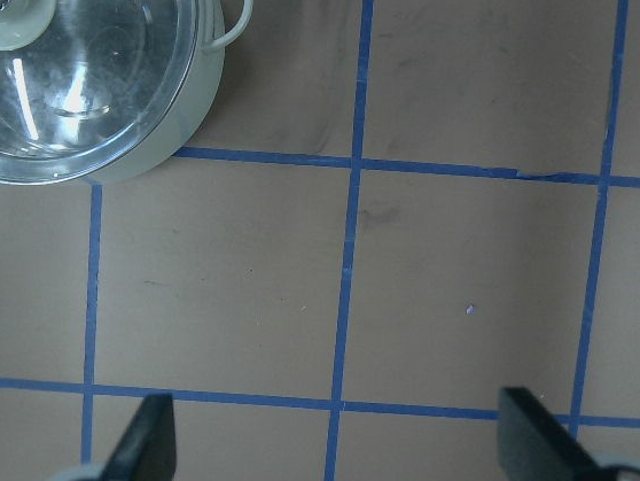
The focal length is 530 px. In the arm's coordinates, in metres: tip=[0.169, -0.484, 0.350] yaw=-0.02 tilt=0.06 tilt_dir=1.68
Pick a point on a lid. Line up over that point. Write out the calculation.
Lid: at (59, 33)
Where the gripper would land: (309, 253)
Offset right in the image ~ -0.183 m
Offset up in the image ~ 0.177 m
Image right, in the arm's axes = (cos(yaw), sin(yaw)) = (cos(-0.02), sin(-0.02)) = (1.000, -0.020)
Image up, in the arm's axes = (-sin(yaw), cos(yaw)) = (0.020, 1.000)
Move = offset right * image right + offset up * image up = -0.183 * (1.000, -0.020) + 0.177 * (0.020, 1.000) = (-0.179, 0.181) m
New position = tip + move = (0.169, -0.484) + (-0.179, 0.181) = (-0.010, -0.303) m
Length of the move = sqrt((-0.179)**2 + 0.181**2) = 0.255 m
Lined up before moving (within 0.02 m)? 0.255 >= 0.02, so no
